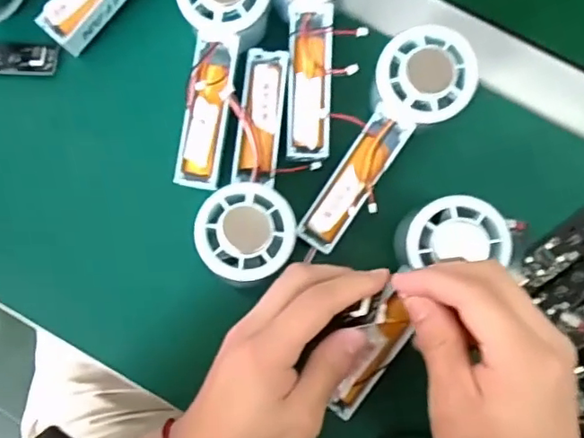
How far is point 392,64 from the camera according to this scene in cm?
35.1

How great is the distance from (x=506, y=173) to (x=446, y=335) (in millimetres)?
184

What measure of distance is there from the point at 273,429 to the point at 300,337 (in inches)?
1.92

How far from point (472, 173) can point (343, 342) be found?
0.191 meters

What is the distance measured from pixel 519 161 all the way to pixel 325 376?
0.229 m

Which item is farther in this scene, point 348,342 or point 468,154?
point 468,154

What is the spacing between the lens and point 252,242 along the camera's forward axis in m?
0.330

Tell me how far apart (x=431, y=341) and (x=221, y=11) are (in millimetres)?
229

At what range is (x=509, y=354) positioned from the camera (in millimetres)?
267

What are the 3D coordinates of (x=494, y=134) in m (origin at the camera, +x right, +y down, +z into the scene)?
(0.145, -0.061, 0.423)

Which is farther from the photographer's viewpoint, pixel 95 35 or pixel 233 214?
pixel 95 35

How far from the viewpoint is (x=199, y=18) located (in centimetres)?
35.0

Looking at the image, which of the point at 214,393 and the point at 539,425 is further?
the point at 214,393

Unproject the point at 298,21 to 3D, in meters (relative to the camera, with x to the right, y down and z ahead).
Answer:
(0.004, -0.128, 0.370)

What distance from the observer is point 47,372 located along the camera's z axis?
0.567 metres

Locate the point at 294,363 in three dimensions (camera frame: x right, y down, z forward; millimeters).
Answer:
(1, 75, 297)

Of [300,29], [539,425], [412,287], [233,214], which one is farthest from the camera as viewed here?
[300,29]

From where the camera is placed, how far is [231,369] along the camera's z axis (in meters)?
0.298

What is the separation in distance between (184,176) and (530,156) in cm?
24.8

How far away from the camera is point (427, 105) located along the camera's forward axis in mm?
353

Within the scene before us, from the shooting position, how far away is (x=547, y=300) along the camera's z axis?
15.33 inches

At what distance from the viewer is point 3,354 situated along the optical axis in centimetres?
118.5

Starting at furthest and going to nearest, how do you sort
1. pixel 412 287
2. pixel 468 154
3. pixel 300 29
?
pixel 468 154 > pixel 300 29 > pixel 412 287
